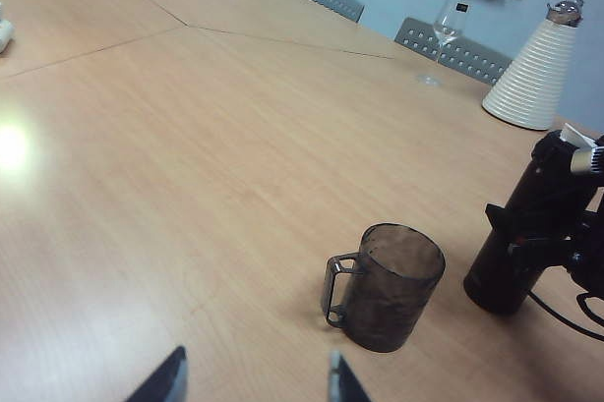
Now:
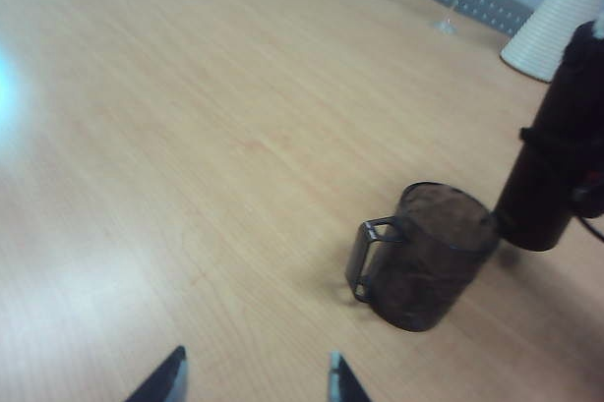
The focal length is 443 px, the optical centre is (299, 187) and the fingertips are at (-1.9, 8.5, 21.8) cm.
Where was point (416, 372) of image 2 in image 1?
[379, 385]
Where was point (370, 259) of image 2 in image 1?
[340, 290]
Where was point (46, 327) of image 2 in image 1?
[73, 349]
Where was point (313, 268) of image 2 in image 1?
[295, 299]
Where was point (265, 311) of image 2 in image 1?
[252, 335]
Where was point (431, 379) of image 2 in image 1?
[392, 392]
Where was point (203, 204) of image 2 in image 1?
[202, 247]
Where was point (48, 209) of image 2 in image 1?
[74, 254]
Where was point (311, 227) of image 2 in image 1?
[295, 265]
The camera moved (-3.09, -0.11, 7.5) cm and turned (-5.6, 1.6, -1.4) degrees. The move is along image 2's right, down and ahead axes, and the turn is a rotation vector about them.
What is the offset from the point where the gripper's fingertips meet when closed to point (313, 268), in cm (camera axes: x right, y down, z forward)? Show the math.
Match in image 1: (295, 299)
Lens distortion: small
Without the rotation = (295, 299) rotated by (5.6, -1.6, 1.4) degrees = (281, 254)
Disparity in x = 281 − 313 = -32 px
Pixels from centre = 281 − 299 = -18 px
Depth = (focal length × move right − pixels from centre × move ahead) / disparity = (443 × (-3.09) − (-18) × 7.5) / (-32) = (-1368.87 − (-135)) / (-32) = -1233.87 / (-32) = 38.6 cm
Right of the camera = (x − centre x) × depth / focal length = (313 − 299) × 38.6 / 443 = 1.2 cm
Down from the camera = (y − centre y) × depth / focal length = (268 − 187) × 38.6 / 443 = 7.1 cm
Offset = (right, down, depth) − fingertips = (1.2, 7.1, 38.6) − (-1.9, 8.5, 21.8) = (3.1, -1.4, 16.8) cm
Between the fingers? no
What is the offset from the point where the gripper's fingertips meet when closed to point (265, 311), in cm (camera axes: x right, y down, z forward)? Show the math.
Match in image 1: (252, 335)
Lens distortion: small
Without the rotation = (252, 335) rotated by (5.6, -1.6, 1.4) degrees = (238, 287)
Disparity in x = 238 − 265 = -27 px
Pixels from centre = 238 − 299 = -61 px
Depth = (focal length × move right − pixels from centre × move ahead) / disparity = (443 × (-3.09) − (-61) × 7.5) / (-27) = (-1368.87 − (-457.5)) / (-27) = -911.37 / (-27) = 33.8 cm
Right of the camera = (x − centre x) × depth / focal length = (265 − 299) × 33.8 / 443 = -2.6 cm
Down from the camera = (y − centre y) × depth / focal length = (311 − 187) × 33.8 / 443 = 9.5 cm
Offset = (right, down, depth) − fingertips = (-2.6, 9.5, 33.8) − (-1.9, 8.5, 21.8) = (-0.7, 1.0, 12.0) cm
Between the fingers? no
